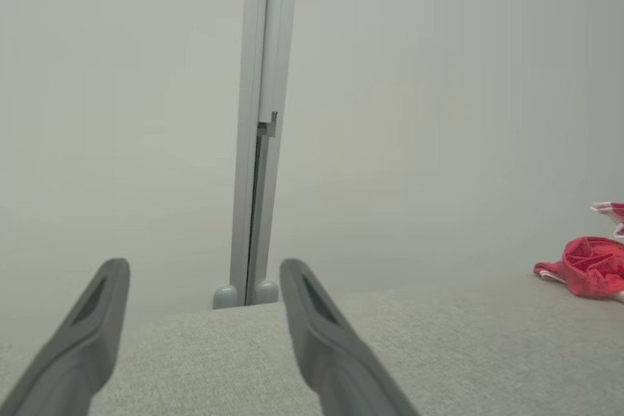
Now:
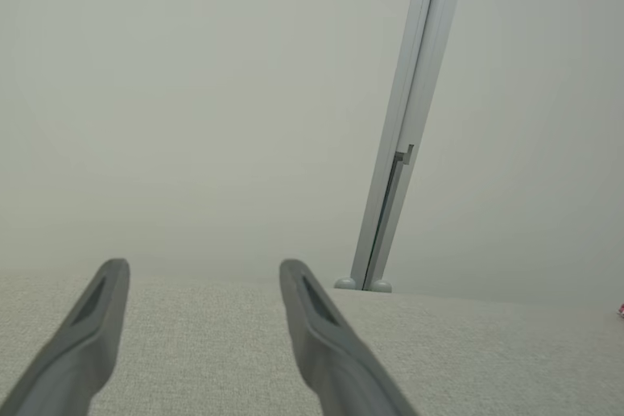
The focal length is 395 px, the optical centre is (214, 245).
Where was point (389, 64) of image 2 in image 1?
[233, 8]
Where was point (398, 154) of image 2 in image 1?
[262, 125]
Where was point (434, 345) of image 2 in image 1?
hidden
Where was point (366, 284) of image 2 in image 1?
[249, 290]
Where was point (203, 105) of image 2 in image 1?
out of view
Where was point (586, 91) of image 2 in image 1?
[443, 39]
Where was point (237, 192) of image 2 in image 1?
[62, 195]
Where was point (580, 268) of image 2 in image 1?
[456, 231]
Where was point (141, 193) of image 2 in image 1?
out of view
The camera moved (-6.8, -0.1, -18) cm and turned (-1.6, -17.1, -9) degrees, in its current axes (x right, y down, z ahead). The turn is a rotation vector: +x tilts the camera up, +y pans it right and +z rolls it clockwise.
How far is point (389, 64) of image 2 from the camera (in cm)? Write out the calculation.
Match in image 1: (233, 8)
Lens distortion: small
With the camera's turn undone = (233, 8) rotated by (1.6, 17.1, 9) degrees = (401, -10)
Disparity in y = -10 - 64 = -74 px
Pixels from centre = -10 - 245 = -255 px
Depth = (focal length * move down - pixels from centre * move ahead) / disparity = (395 * (-0.1) - (-255) * (-18)) / (-74) = (-39.5 - 4590) / (-74) = -4629.5 / (-74) = 62.6 cm
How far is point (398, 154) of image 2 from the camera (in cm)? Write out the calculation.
Match in image 1: (262, 125)
Lens distortion: small
With the camera's turn undone = (262, 125) rotated by (1.6, 17.1, 9) degrees = (413, 121)
Disparity in y = 121 - 154 = -33 px
Pixels from centre = 121 - 245 = -124 px
Depth = (focal length * move down - pixels from centre * move ahead) / disparity = (395 * (-0.1) - (-124) * (-18)) / (-33) = (-39.5 - 2232) / (-33) = -2271.5 / (-33) = 68.8 cm
